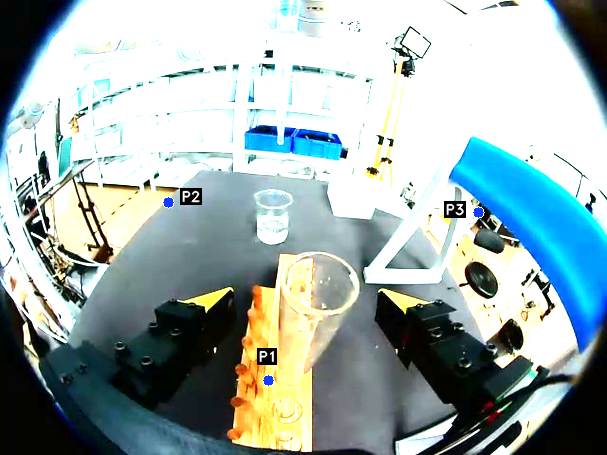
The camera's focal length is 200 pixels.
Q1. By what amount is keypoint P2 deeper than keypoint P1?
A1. 31.3 cm

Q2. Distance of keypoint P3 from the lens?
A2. 209.2 cm

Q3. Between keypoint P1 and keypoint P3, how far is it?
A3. 318.3 cm

